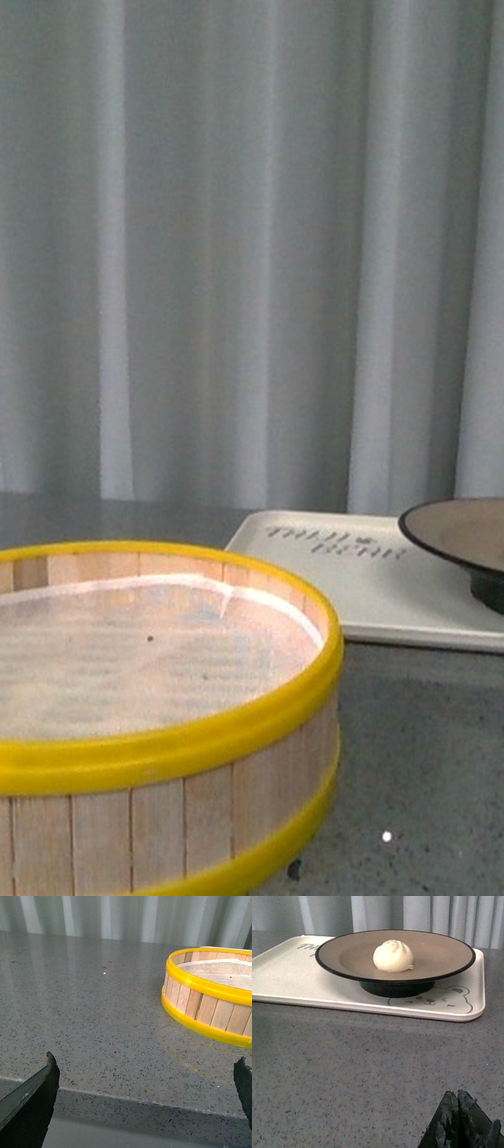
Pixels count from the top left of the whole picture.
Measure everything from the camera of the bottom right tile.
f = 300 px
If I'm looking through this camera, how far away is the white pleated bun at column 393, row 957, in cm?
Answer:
42.3
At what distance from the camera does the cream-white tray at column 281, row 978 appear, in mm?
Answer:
496
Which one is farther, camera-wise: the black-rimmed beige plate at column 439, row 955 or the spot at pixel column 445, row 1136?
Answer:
black-rimmed beige plate at column 439, row 955
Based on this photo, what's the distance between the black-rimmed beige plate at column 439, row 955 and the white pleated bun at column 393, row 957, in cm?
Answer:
9.3
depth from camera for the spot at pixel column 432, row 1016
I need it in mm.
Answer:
357
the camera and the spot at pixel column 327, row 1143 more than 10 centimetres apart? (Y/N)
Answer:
Y.
